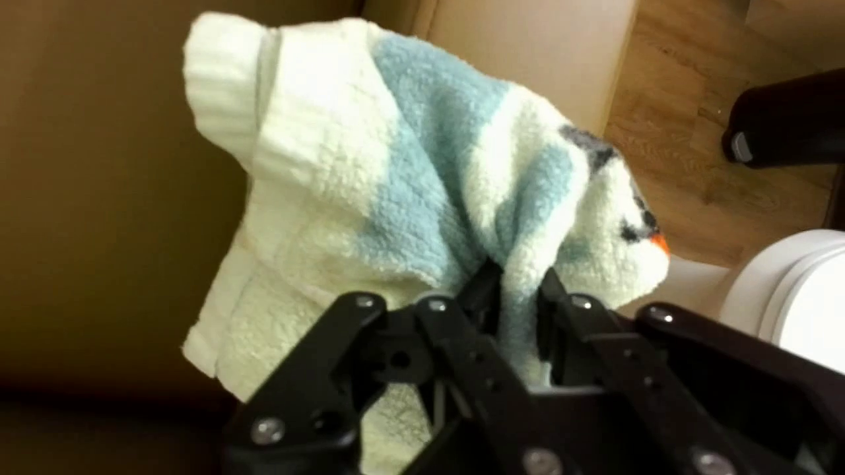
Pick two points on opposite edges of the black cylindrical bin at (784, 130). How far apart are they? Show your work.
Actual size ≈ 18.6 cm
Opposite edges: (782, 82), (786, 164)
Size in the image = sqrt((786 - 782)^2 + (164 - 82)^2) = 82 px
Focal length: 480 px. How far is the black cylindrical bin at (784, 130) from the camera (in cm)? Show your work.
Distance from the camera = focal length * actual size / size in the image = 480 * 18.6 / 82 = 108.9 cm
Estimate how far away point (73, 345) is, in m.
0.367
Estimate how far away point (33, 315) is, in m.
0.348
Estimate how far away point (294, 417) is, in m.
0.086
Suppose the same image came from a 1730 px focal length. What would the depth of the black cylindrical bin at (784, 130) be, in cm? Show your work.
Distance from the camera = focal length * actual size / size in the image = 1730 * 18.6 / 82 = 392.4 cm
